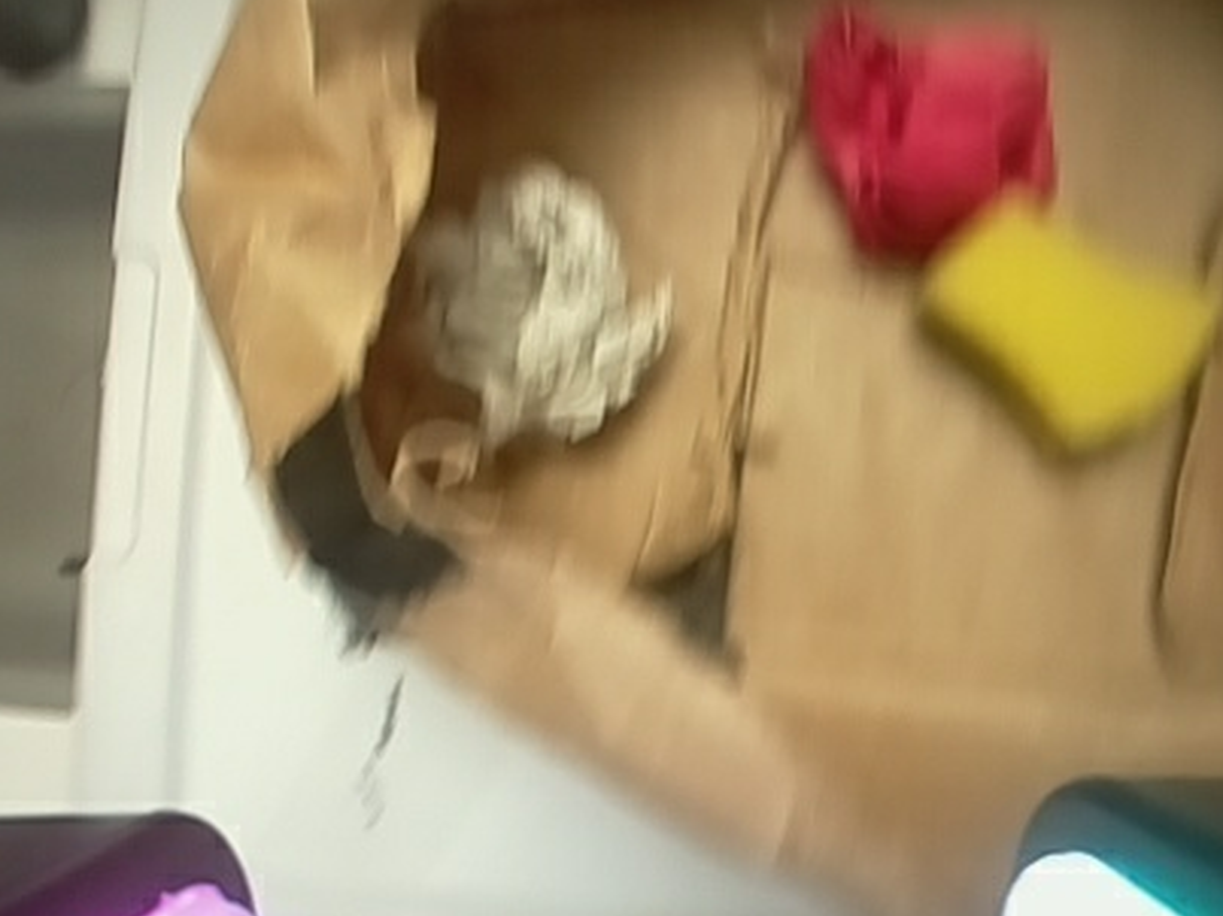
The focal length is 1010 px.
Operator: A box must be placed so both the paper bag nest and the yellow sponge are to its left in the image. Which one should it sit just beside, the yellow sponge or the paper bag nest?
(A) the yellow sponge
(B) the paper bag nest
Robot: A
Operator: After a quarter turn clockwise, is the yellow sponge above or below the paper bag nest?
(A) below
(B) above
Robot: A
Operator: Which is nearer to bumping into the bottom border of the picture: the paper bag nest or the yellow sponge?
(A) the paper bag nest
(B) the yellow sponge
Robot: A
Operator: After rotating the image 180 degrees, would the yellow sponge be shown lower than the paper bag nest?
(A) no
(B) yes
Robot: B
